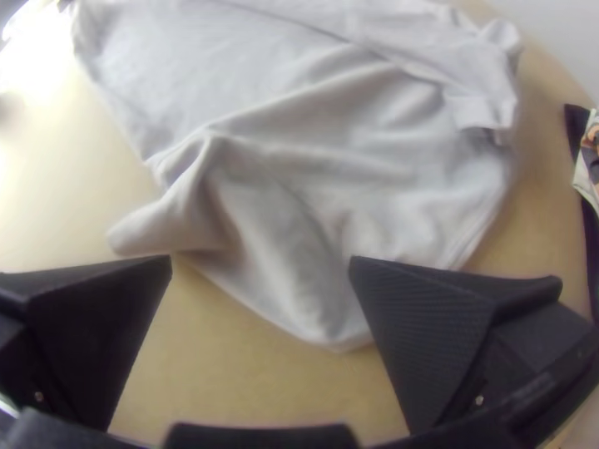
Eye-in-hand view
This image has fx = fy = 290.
How far apart are the spot at pixel column 96, row 111 and the spot at pixel column 283, row 412 in real space, point to point?
Answer: 0.319 meters
How far from the camera would you say the spot at pixel column 317, row 207 is?
Answer: 0.198 meters
Which is farther out, the spot at pixel column 123, row 404 or the spot at pixel column 96, row 111?
Answer: the spot at pixel column 96, row 111
Along the viewing direction, how far away is the spot at pixel column 418, row 231?
Answer: 0.194 meters
Please tell me whether the spot at pixel column 240, row 373 or the spot at pixel column 165, row 66 is farther from the camera.
Answer: the spot at pixel column 165, row 66
